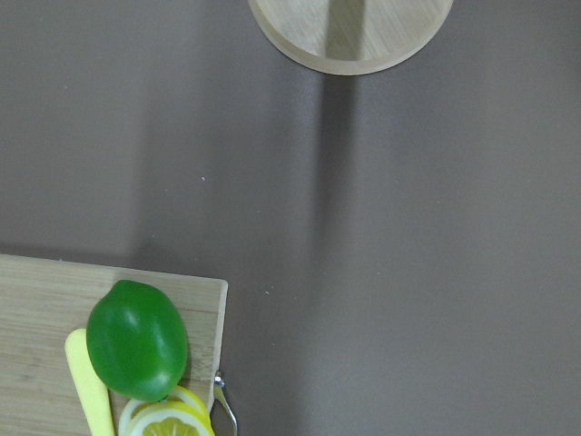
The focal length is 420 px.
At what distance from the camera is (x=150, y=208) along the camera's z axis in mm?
302

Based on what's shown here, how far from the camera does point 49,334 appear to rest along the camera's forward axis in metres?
0.28

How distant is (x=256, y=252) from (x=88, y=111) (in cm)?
16.2

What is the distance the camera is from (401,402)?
0.934 ft

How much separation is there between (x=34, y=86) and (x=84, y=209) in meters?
0.10

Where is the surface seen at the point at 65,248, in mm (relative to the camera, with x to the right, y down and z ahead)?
(-163, 23, 302)

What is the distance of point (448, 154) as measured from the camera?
29.4 cm

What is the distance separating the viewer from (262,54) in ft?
1.00

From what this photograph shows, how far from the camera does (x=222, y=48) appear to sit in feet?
1.01

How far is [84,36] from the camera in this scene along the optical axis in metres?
0.31

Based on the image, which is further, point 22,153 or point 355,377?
point 22,153

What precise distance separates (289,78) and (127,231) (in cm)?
16.0

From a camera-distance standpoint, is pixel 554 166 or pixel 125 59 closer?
pixel 554 166

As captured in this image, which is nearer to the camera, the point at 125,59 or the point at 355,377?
the point at 355,377

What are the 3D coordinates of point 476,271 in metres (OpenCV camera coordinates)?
(0.127, 0.037, 0.288)

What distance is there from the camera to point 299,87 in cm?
30.2

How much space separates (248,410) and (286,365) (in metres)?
0.04

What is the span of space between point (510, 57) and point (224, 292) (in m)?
0.26

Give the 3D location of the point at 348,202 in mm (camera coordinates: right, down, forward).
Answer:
(40, -10, 295)

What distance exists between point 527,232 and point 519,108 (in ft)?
0.28

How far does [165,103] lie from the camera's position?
30.6cm
